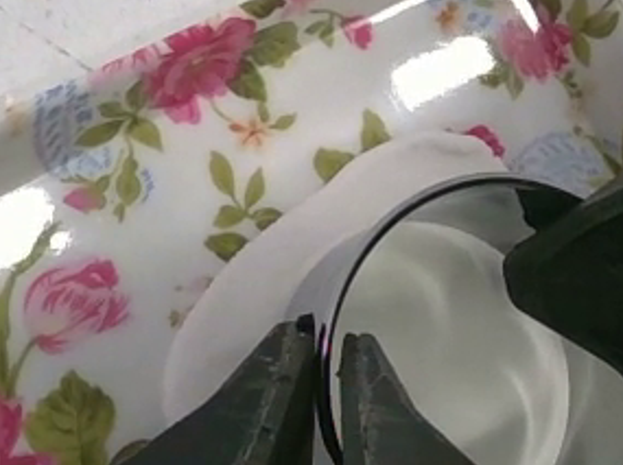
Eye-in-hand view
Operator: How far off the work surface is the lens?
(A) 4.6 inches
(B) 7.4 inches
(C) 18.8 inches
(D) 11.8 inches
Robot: B
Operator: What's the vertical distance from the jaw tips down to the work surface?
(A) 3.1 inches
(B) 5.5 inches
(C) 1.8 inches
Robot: C
